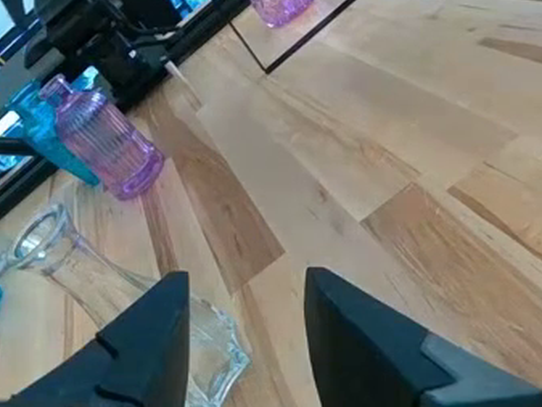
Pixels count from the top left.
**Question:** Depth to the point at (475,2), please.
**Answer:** ~394 millimetres

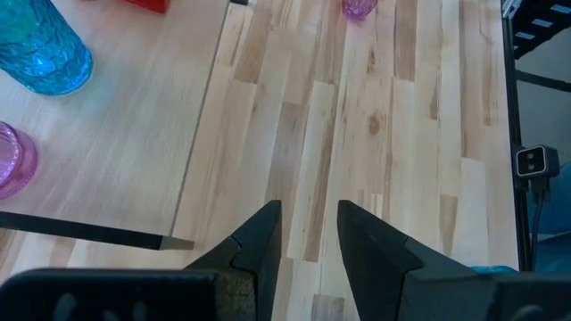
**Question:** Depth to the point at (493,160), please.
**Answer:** ~486 millimetres

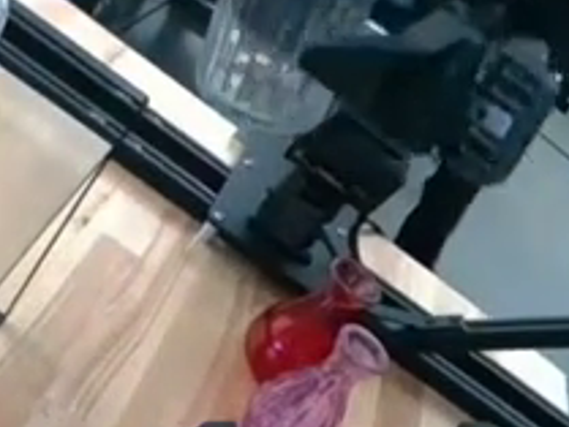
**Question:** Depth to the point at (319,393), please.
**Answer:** ~544 millimetres

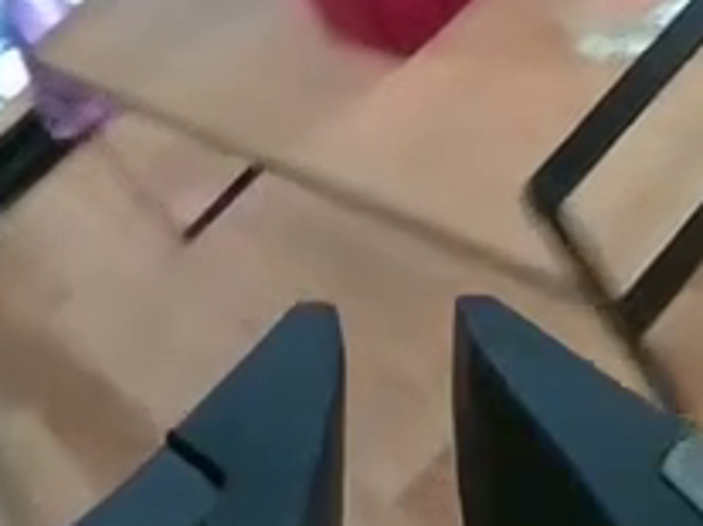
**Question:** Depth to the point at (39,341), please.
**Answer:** ~645 millimetres

